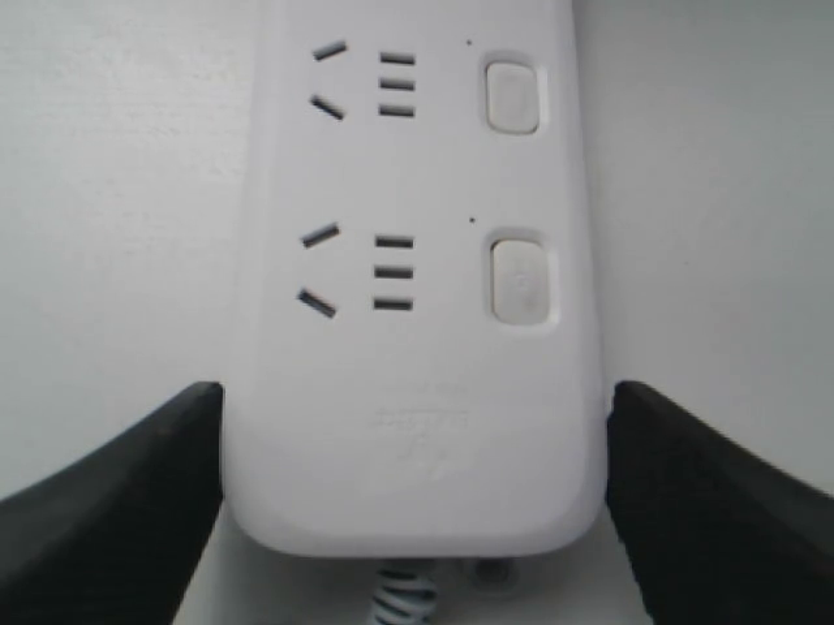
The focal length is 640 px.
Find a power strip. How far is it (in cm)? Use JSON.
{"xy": [415, 413], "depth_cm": 11.1}
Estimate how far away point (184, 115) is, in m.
0.16
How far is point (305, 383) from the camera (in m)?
0.11
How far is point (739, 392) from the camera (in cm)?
15.3
